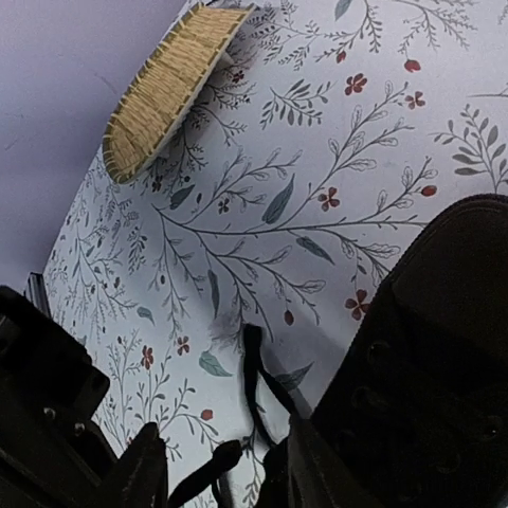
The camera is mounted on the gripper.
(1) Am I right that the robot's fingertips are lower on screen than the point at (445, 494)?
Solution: No.
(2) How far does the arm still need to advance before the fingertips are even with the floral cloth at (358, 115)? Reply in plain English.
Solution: Along the gripper's pointing direction, the floral cloth lies ahead of the fingertips by 145 mm.
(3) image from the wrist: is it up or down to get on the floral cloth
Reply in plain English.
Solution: In the gripper's camera frame, the direction toward the floral cloth is up.
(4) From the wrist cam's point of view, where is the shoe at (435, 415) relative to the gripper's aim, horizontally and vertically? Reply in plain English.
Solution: The horizontal and vertical correction to target the shoe at (435, 415) is 62 mm to the right and 6 mm up.
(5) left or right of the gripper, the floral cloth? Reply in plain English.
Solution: In this image, the floral cloth sits on the gripper's right.
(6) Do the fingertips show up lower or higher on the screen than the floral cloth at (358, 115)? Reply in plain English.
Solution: In the camera image, the fingertips appear lower than the floral cloth at (358, 115).
